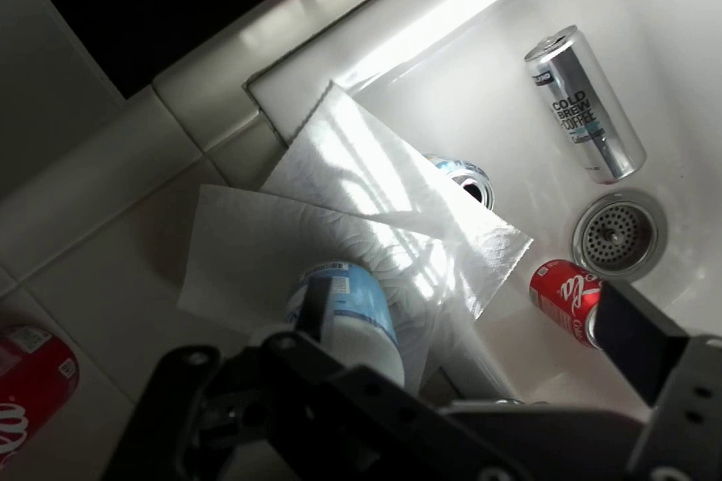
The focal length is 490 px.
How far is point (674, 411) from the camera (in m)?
0.086
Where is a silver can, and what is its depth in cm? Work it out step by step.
Pixel: (585, 107)
Opposite edges: (546, 38), (620, 179)
Apparent size = sqrt((620 - 546)^2 + (179 - 38)^2) = 159 px
Physical size: about 16.5 cm
Depth = focal length * physical size / apparent size = 490 * 16.5 / 159 = 50.8 cm
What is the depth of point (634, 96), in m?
0.524
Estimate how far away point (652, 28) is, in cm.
50.0
